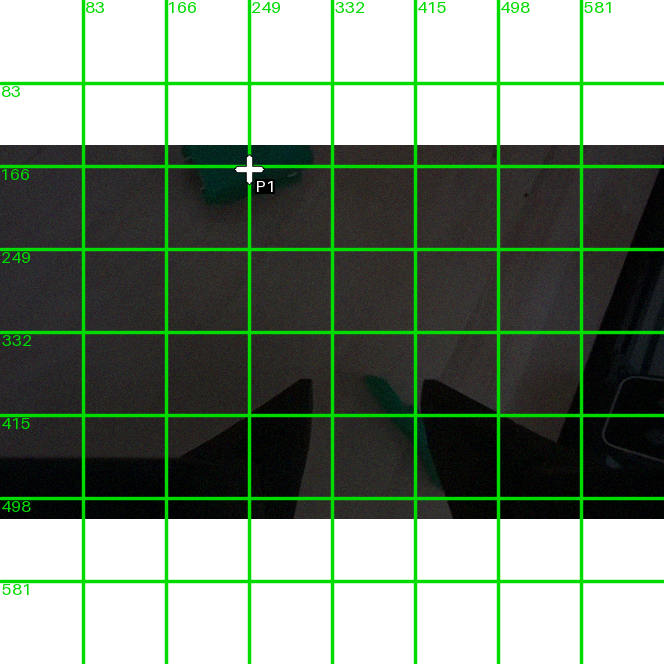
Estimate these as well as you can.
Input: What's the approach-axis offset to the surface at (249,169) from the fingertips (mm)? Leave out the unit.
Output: 20
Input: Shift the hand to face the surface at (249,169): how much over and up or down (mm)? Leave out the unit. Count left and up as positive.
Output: [+37, +68]
